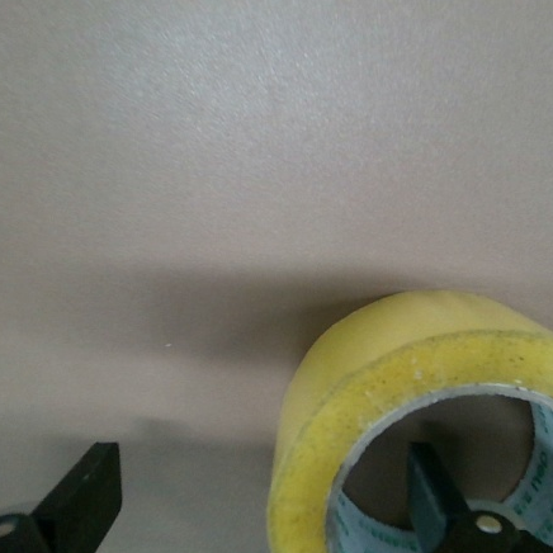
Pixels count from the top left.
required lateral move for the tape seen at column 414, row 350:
right
